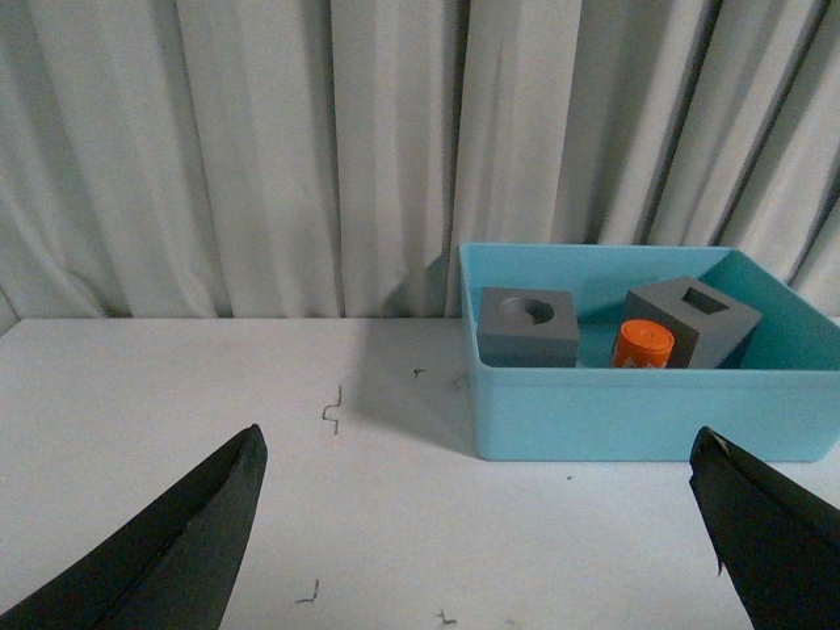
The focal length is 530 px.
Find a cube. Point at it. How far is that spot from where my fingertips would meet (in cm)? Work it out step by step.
Where the fingertips would meet: pixel (465, 433), depth ≈ 10.2 cm
Cube: pixel (713, 324), depth ≈ 46.9 cm
Ahead = object depth − fingertip depth = 46.9 − 10.2 = 36.7 cm
Right of the fingertips ≈ 25.6 cm
Down from the fingertips ≈ -1.9 cm
Distance = √(ahead² + right² + down²) = √(36.7² + 25.6² + (-1.9)²) = 44.8 cm
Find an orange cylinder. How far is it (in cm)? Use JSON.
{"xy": [643, 341], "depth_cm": 45.7}
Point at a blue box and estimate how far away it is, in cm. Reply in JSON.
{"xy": [591, 412], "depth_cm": 40.5}
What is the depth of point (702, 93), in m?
0.497
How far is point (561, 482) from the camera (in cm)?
42.9
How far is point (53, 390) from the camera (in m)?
0.513
